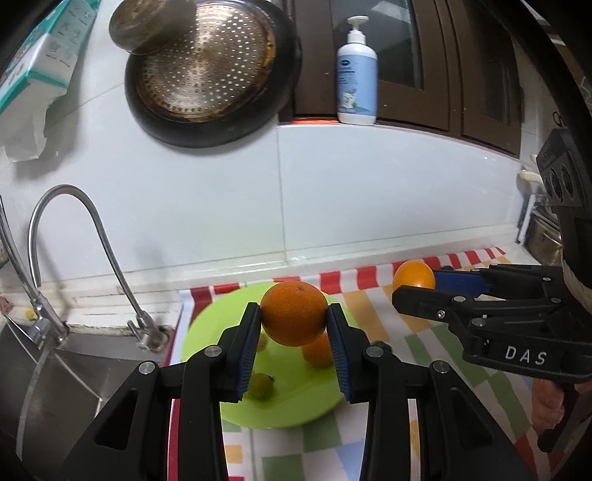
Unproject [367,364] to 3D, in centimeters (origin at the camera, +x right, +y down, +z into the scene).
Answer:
(2.7, 4.1, 7.3)

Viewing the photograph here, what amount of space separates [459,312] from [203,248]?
325mm

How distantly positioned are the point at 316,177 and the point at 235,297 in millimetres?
206

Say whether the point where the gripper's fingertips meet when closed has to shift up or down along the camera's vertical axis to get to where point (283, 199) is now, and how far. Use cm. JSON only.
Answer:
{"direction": "up", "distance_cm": 10.6}

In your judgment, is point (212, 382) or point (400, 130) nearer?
point (212, 382)

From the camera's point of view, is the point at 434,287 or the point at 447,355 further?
the point at 447,355

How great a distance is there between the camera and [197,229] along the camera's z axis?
308mm

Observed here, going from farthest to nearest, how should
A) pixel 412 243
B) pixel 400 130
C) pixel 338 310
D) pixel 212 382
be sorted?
pixel 412 243
pixel 400 130
pixel 338 310
pixel 212 382

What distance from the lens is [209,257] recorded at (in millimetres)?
335

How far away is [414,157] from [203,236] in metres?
0.351

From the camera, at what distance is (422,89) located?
30.4 centimetres

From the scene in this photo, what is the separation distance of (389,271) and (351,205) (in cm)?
13.9

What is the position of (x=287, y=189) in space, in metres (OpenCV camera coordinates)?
(-0.009, -0.085, 0.303)

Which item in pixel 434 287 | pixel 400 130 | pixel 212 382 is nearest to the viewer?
pixel 212 382

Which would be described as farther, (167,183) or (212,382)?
(167,183)

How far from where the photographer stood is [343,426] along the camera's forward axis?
6.81 inches

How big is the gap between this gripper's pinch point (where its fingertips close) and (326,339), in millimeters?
120

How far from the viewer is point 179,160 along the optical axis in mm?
255

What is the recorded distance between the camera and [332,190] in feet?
1.031

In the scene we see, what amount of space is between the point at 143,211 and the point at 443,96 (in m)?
0.588

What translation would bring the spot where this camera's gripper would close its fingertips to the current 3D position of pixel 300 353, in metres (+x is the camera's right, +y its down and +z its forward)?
(0.009, 0.087, 0.121)

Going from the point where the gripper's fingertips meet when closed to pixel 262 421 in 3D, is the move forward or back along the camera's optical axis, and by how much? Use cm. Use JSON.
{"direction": "forward", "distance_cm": 4.0}

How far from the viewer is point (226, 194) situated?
0.956ft

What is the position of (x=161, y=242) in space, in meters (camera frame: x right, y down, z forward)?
(-0.202, -0.014, 0.307)

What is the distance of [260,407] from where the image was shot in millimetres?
187

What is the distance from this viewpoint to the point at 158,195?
271mm

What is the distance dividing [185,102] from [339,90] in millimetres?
213
